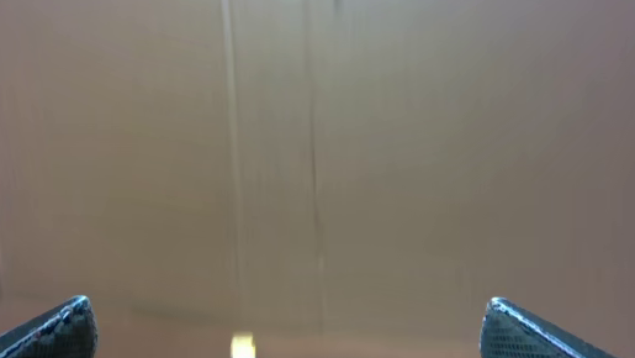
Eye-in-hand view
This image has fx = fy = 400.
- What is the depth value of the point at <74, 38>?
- 74.1 cm
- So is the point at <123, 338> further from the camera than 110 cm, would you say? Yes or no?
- No
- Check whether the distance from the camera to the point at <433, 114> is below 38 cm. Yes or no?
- No
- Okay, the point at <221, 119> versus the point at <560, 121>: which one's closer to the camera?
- The point at <560, 121>
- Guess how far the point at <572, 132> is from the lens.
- 54.5 cm
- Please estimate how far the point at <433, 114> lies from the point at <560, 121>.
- 15.9 cm
